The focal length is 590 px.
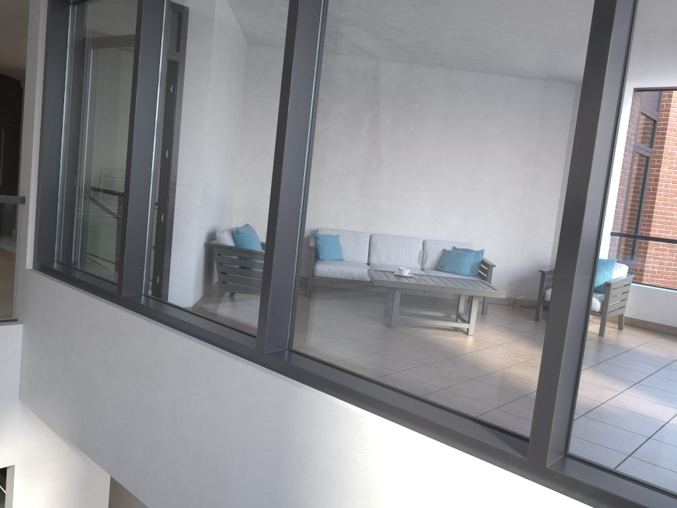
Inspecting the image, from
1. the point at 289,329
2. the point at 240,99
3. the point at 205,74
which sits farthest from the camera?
the point at 205,74

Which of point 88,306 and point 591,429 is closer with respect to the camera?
point 591,429

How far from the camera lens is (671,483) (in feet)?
5.14

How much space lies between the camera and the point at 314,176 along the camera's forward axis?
8.07 ft

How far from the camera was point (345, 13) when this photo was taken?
234 centimetres

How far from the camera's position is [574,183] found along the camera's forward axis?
5.29ft

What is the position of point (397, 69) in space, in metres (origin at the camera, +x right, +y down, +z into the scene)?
(0.22, -0.68, 2.17)

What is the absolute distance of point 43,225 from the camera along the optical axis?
4120 mm

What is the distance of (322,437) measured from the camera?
2197 mm

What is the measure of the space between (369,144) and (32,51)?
3014 millimetres

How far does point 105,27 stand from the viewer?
3694 mm

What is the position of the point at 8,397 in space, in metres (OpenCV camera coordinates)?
(-2.35, 1.02, 4.18)

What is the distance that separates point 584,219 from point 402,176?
0.74 metres

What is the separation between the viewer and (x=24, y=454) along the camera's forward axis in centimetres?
432

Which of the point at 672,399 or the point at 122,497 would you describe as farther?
the point at 122,497

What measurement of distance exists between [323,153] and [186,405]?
1.37m

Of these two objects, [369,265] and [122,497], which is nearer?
[369,265]

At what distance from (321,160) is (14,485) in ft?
11.9

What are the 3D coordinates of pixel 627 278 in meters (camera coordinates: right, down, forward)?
(0.81, 0.07, 1.64)

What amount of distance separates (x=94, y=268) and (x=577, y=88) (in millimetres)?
3139

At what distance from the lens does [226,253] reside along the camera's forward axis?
2.87m

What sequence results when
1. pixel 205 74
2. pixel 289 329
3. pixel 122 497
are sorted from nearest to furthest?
pixel 289 329, pixel 205 74, pixel 122 497

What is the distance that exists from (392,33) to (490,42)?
419mm
